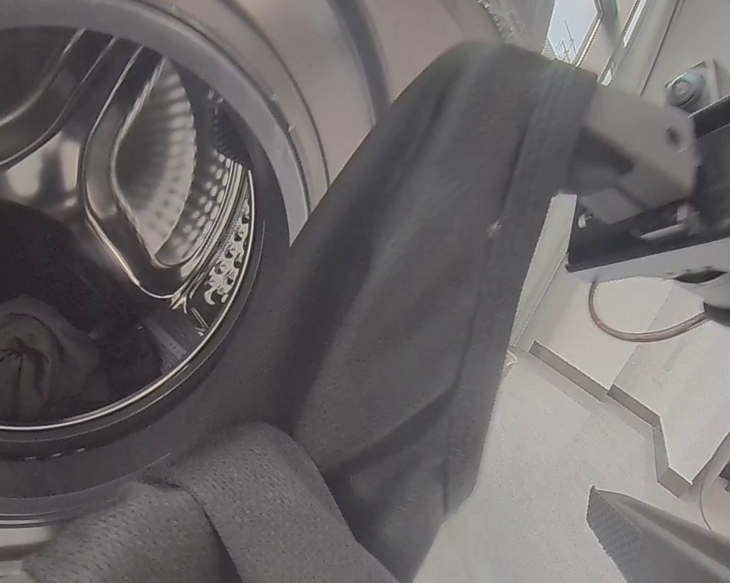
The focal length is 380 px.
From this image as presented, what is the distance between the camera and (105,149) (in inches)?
14.46

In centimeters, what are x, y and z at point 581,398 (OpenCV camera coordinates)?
(129.7, 64.5, 198.6)

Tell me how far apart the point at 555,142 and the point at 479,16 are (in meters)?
0.23

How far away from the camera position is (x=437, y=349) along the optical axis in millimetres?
95

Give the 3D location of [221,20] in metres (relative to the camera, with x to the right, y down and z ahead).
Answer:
(-0.069, -0.127, 0.150)

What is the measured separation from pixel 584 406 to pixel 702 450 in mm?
728

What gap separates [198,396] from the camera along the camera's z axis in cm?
31.3

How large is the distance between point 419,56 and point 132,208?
0.39 meters

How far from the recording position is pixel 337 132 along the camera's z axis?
230 mm

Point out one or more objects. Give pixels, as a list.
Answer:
- round drum (42, 219)

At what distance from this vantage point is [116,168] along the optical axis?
38.7cm

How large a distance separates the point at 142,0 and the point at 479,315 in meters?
0.18

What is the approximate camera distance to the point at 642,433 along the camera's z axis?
1851 mm

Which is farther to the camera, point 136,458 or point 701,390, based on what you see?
point 701,390

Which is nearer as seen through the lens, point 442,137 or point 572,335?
point 442,137

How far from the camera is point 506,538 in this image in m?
0.75

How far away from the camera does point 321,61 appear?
19.4cm

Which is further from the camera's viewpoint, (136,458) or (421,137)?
(136,458)
